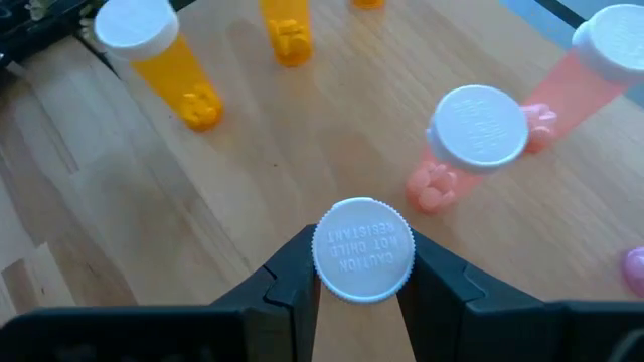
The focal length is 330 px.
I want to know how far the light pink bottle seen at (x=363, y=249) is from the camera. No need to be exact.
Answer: 3 inches
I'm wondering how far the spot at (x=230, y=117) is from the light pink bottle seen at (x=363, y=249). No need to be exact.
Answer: 5 inches
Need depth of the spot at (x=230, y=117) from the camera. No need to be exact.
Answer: 7 inches
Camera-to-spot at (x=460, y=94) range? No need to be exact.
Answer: 4 inches
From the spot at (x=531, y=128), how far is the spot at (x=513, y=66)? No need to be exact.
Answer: 2 inches
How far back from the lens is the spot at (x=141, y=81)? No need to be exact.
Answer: 7 inches
